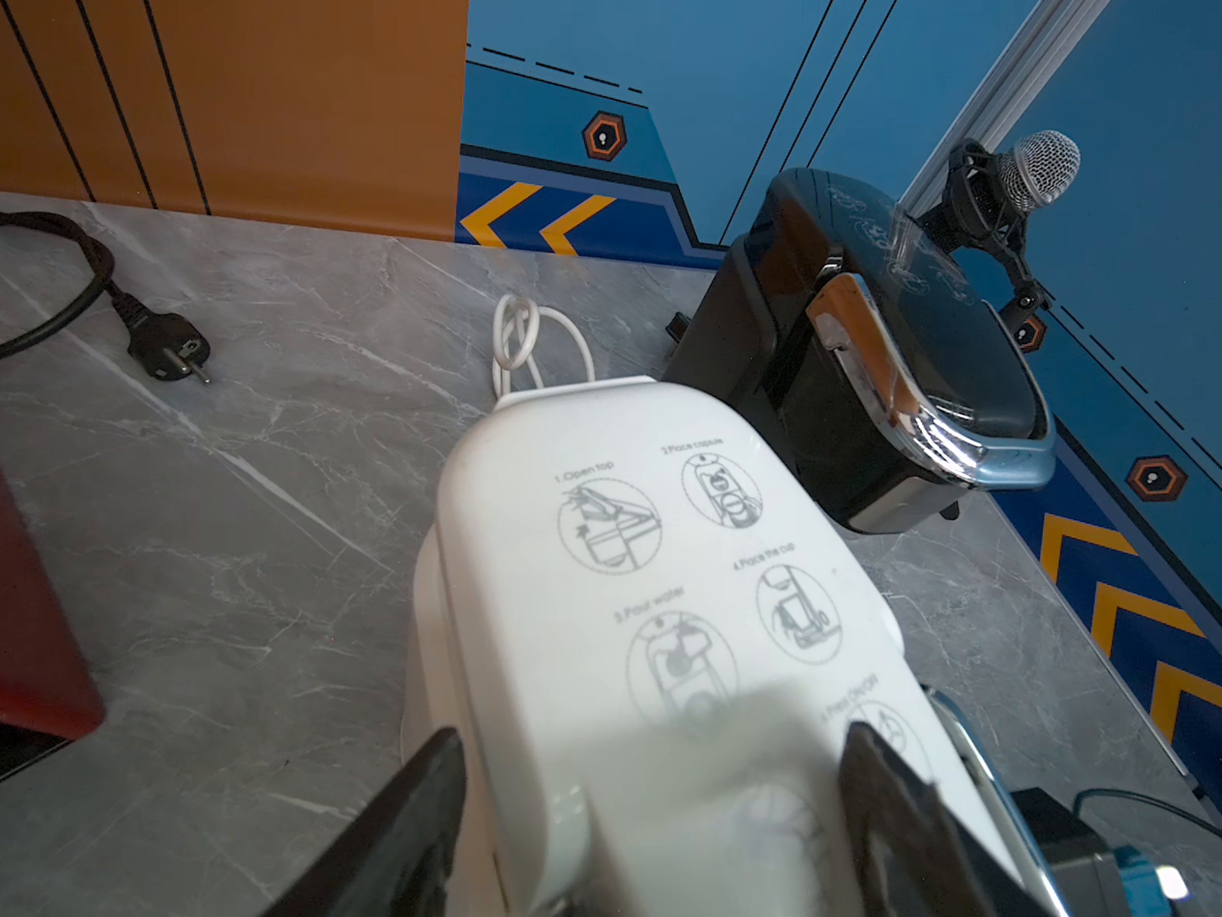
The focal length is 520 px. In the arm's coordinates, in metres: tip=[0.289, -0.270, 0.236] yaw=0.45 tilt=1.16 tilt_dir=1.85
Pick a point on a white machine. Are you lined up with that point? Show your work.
White machine: pixel (653, 645)
Going straight down, the gripper lands at: (655, 752)
Gap right in the image ≈ -0.002 m
Gap up in the image ≈ 0.016 m
Image right, in the arm's axes = (cos(yaw), sin(yaw)) = (cos(0.45), sin(0.45)) = (0.900, 0.435)
Image up, in the arm's axes = (-sin(yaw), cos(yaw)) = (-0.435, 0.900)
Move = gap right · image right + gap up · image up = -0.002 · (0.900, 0.435) + 0.016 · (-0.435, 0.900) = (-0.009, 0.014) m
Target = tip + move = (0.289, -0.270) + (-0.009, 0.014) = (0.280, -0.256) m
Distance to move = √((-0.009)² + 0.014²) = 0.017 m
Lined up (within 0.02 m)? 0.017 < 0.02, so yes
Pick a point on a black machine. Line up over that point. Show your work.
Black machine: pixel (845, 338)
Going straight down, the gripper lands at: (655, 752)
Gap right in the image ≈ 0.097 m
Gap up in the image ≈ 0.163 m
Image right, in the arm's axes = (cos(yaw), sin(yaw)) = (cos(0.45), sin(0.45)) = (0.900, 0.435)
Image up, in the arm's axes = (-sin(yaw), cos(yaw)) = (-0.435, 0.900)
Move = gap right · image right + gap up · image up = 0.097 · (0.900, 0.435) + 0.163 · (-0.435, 0.900) = (0.016, 0.189) m
Target = tip + move = (0.289, -0.270) + (0.016, 0.189) = (0.305, -0.081) m
Distance to move = √(0.016² + 0.189²) = 0.190 m
Lined up before the move (within 0.02 m)? 0.190 ≥ 0.02, so no
